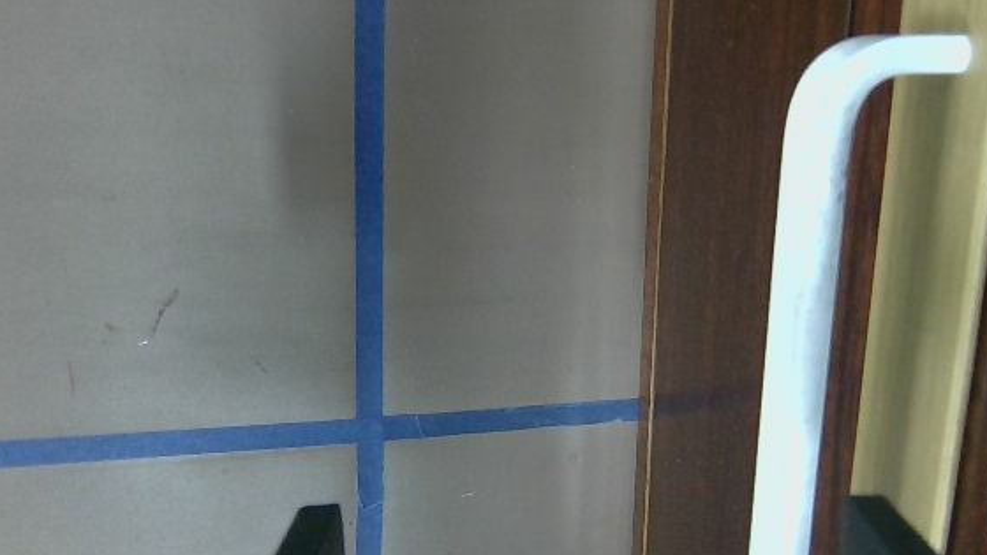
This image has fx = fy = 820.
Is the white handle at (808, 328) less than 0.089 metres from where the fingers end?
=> yes
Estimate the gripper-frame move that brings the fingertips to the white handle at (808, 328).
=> 0.044 metres to the right / 0.036 metres up / 0.007 metres forward
